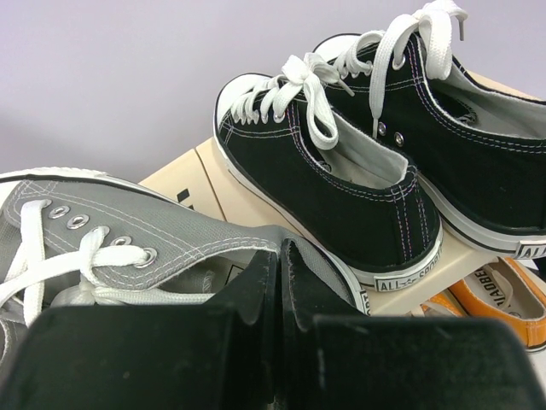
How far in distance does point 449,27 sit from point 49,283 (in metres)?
0.217

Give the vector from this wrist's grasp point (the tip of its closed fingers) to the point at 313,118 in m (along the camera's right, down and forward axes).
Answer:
(0.018, -0.064, 0.023)

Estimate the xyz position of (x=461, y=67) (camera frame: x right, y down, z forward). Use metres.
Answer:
(0.093, -0.069, 0.167)

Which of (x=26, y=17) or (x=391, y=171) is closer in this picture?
(x=391, y=171)

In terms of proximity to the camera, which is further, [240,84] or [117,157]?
[117,157]

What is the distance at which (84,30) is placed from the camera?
35.3cm

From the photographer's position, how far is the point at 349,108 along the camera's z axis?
22.8 centimetres

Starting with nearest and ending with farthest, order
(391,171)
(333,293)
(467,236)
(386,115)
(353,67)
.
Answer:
(333,293), (391,171), (467,236), (386,115), (353,67)

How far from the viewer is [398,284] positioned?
17.1 cm

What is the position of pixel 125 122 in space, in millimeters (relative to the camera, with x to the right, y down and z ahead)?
(-196, -107, 429)

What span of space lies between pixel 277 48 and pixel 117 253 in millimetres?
361

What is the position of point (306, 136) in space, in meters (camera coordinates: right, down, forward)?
(0.016, -0.038, 0.183)

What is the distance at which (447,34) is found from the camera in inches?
6.12

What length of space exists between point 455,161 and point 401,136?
0.039m

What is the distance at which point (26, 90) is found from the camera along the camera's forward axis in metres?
0.375

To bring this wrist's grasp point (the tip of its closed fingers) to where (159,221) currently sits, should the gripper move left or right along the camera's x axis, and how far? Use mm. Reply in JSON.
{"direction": "left", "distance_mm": 55}

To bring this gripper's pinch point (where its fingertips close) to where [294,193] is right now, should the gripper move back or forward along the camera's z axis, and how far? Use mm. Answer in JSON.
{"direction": "forward", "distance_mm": 48}

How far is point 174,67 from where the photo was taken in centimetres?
40.2

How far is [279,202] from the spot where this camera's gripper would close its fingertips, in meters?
0.073

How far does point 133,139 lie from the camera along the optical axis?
17.57 inches

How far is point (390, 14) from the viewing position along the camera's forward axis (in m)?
0.428

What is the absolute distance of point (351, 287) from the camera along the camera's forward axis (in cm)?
15.8

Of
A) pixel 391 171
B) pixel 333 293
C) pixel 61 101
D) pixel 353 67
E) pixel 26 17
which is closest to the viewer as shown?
pixel 333 293

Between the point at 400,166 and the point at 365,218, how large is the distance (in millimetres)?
28

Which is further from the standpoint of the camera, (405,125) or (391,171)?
(405,125)

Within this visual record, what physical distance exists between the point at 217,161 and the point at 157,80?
0.546ft

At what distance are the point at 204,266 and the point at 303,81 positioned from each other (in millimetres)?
112
